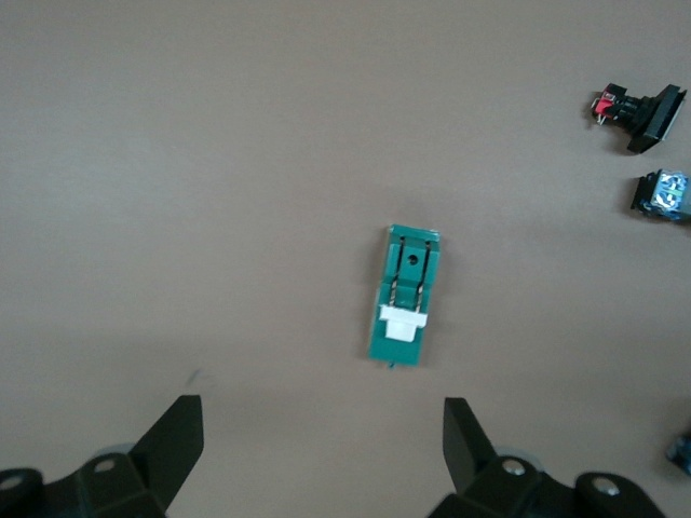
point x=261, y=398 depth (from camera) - 39 cm.
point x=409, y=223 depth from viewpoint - 39 cm.
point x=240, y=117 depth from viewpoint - 40 cm.
